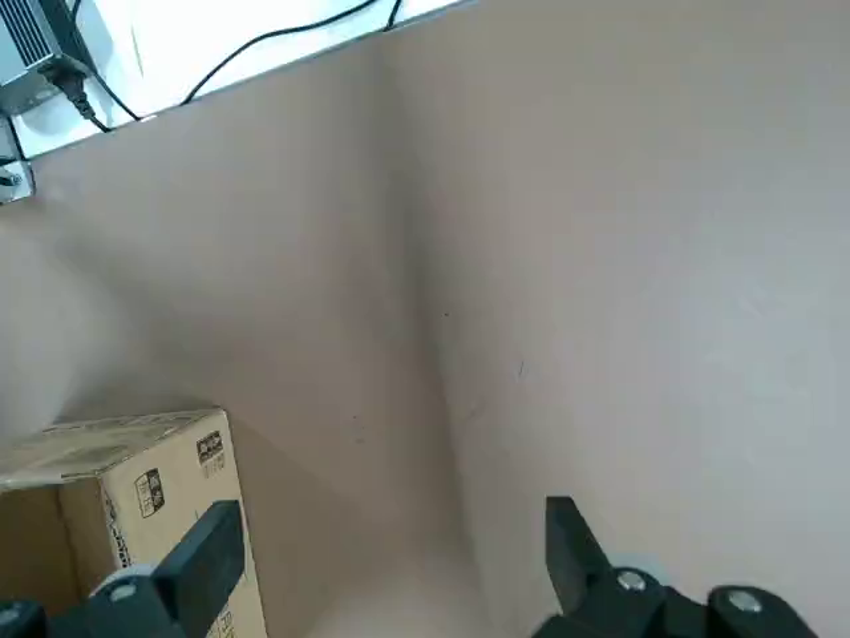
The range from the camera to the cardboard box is 0.623 metres.
